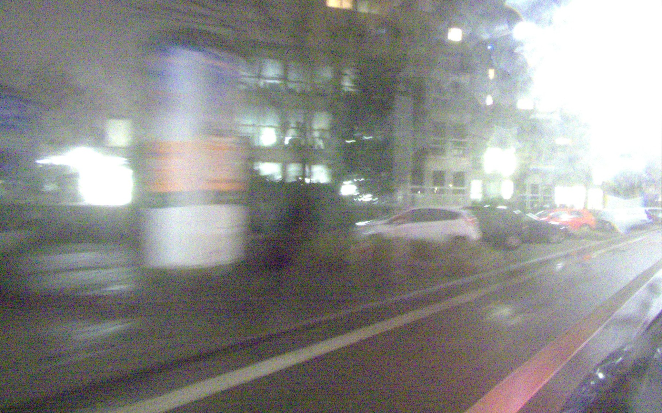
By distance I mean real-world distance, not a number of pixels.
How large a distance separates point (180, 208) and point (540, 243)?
13735mm

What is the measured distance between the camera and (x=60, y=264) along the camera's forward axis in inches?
277

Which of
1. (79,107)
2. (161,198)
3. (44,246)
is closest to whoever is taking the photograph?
(161,198)

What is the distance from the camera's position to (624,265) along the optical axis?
29.1 ft

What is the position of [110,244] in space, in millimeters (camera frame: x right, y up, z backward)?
(-6293, -1189, -9952)

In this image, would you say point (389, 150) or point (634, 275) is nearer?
point (634, 275)

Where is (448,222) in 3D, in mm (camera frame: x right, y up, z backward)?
(3600, -560, -10151)

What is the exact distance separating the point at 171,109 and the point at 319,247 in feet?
13.5

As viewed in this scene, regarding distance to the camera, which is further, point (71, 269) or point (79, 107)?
point (79, 107)

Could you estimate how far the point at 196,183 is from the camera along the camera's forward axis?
18.8 feet

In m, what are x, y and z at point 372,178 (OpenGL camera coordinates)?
(1.97, 1.00, -14.82)

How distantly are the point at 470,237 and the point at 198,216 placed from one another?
6.79 m

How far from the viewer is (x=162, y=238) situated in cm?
581

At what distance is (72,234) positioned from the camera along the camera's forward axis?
11774mm

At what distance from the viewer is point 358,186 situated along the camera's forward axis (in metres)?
14.9

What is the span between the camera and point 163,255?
5.79 m

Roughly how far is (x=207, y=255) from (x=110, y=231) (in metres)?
8.38

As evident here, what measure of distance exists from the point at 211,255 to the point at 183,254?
1.47 feet

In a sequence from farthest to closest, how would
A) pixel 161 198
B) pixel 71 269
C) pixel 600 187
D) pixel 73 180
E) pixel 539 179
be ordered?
pixel 600 187 > pixel 539 179 > pixel 73 180 > pixel 71 269 > pixel 161 198

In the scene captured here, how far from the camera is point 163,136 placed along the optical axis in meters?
5.68

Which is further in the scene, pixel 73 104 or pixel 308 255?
pixel 73 104

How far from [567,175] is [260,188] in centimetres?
4748

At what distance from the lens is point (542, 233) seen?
1419 cm
